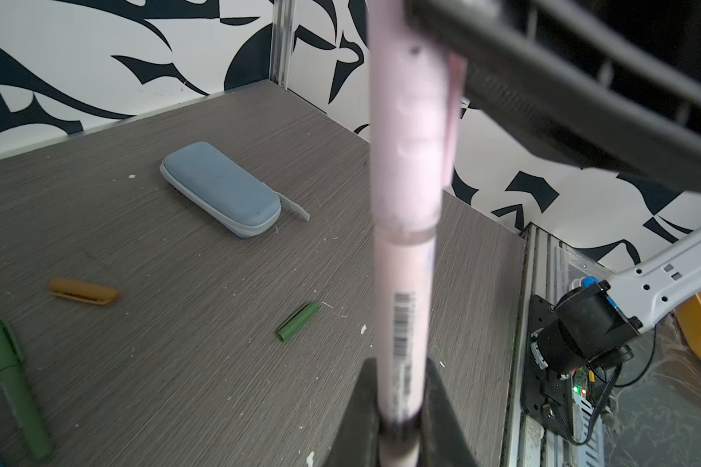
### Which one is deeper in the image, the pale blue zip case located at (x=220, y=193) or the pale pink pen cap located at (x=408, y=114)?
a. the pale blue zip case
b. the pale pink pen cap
a

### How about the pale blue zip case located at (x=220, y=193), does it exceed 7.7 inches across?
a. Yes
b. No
b

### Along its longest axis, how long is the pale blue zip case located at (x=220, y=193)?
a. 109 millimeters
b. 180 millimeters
b

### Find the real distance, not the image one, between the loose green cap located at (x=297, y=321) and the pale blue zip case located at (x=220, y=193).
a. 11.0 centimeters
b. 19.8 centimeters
b

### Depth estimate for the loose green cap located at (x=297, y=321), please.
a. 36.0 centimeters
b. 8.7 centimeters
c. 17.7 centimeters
a

